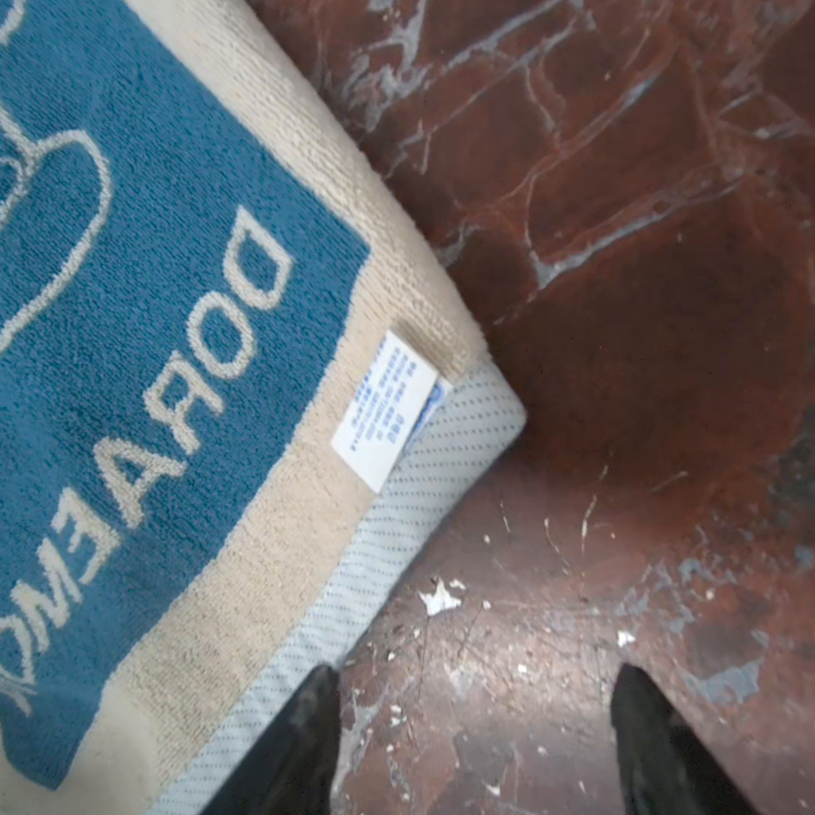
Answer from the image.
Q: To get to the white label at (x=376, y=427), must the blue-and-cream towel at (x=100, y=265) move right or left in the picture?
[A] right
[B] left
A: A
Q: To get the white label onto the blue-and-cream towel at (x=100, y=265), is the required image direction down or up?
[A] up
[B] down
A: A
